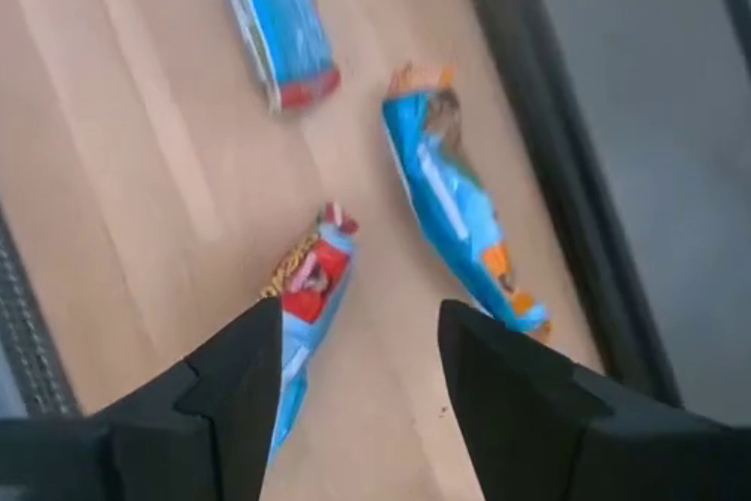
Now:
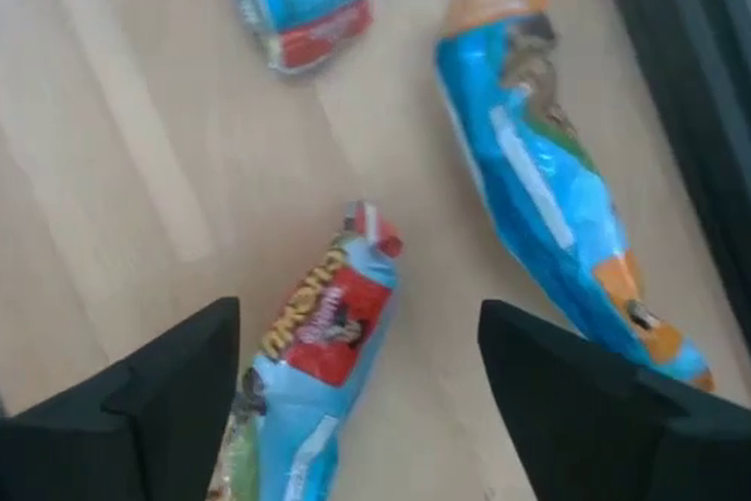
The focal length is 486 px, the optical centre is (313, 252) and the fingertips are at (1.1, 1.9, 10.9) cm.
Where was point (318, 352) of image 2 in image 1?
[299, 299]
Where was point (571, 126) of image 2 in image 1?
[468, 159]
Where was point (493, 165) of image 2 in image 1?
[418, 184]
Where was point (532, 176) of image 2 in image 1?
[443, 192]
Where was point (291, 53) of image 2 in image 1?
[287, 102]
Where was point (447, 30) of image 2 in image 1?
[390, 94]
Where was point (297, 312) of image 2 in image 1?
[286, 272]
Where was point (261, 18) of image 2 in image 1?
[269, 77]
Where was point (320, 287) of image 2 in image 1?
[302, 254]
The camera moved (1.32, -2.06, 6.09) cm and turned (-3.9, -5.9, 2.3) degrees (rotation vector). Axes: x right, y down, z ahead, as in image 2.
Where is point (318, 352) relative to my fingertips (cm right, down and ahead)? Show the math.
Same point in image 1: (299, 299)
Lens distortion: small
Corrected for the turn = (299, 299) rotated by (3.9, 5.9, -2.3) degrees = (350, 265)
Disparity in y = 265 - 352 = -87 px
Pixels from centre = 265 - 252 = 13 px
Depth = (focal length * move down - pixels from centre * move ahead) / disparity = (486 * (-2.06) - 13 * 6.09) / (-87) = (-1001.16 - 79.17) / (-87) = -1080.33 / (-87) = 12.4 cm
Right of the camera = (x - centre x) * depth / focal length = (318 - 313) * 12.4 / 486 = 0.1 cm
Down from the camera = (y - centre y) * depth / focal length = (352 - 252) * 12.4 / 486 = 2.6 cm
Offset = (right, down, depth) - fingertips = (0.1, 2.6, 12.4) - (1.1, 1.9, 10.9) = (-1.0, 0.7, 1.5) cm
Between the fingers? maybe
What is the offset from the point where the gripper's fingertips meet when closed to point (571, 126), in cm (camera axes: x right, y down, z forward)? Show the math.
Same point in image 1: (468, 159)
Lens distortion: small
Corrected for the turn = (468, 159) rotated by (3.9, 5.9, -2.3) degrees = (523, 112)
Disparity in x = 523 - 571 = -48 px
Pixels from centre = 523 - 313 = 210 px
Depth = (focal length * move right - pixels from centre * move ahead) / disparity = (486 * 1.32 - 210 * 6.09) / (-48) = (641.52 - 1278.9) / (-48) = -637.38 / (-48) = 13.3 cm
Right of the camera = (x - centre x) * depth / focal length = (571 - 313) * 13.3 / 486 = 7.1 cm
Down from the camera = (y - centre y) * depth / focal length = (126 - 252) * 13.3 / 486 = -3.4 cm
Offset = (right, down, depth) - fingertips = (7.1, -3.4, 13.3) - (1.1, 1.9, 10.9) = (6.0, -5.3, 2.4) cm
Between the fingers? no
